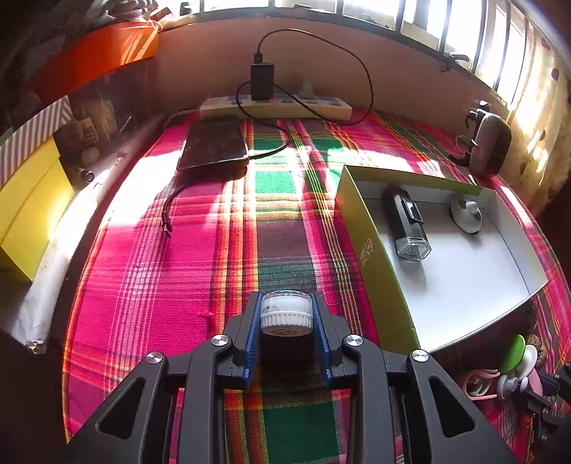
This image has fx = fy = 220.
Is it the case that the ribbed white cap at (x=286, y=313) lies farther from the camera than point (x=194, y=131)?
nope
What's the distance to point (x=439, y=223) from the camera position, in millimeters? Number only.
183
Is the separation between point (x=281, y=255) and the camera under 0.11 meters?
nope
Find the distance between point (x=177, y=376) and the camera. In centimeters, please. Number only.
6.4
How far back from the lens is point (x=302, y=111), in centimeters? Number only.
31.3
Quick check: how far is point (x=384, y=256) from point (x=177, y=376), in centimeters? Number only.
11.5
